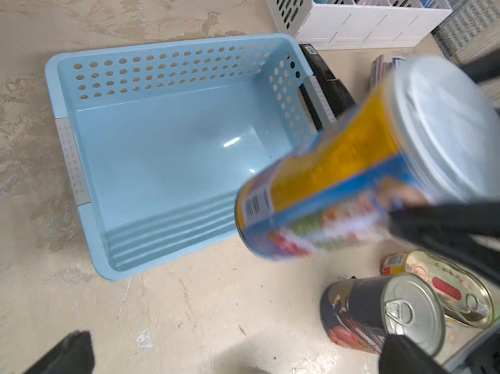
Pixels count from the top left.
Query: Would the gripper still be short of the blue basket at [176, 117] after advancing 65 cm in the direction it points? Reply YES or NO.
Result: NO
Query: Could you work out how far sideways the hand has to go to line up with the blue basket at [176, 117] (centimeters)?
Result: The left/right gap between the gripper fingers and the blue basket at [176, 117] measures 8.5 cm to the left.
